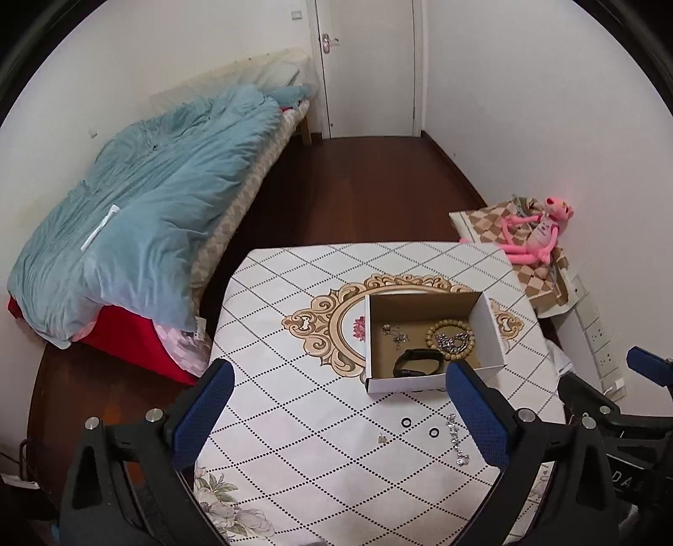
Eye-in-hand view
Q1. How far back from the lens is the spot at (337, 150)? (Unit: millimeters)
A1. 1989 mm.

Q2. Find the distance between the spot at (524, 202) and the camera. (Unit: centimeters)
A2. 81.0 cm.

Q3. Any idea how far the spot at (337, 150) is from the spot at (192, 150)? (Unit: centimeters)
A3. 152.6 cm.

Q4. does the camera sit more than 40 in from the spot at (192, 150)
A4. No.

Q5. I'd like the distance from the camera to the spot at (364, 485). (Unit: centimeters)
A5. 25.2 cm.

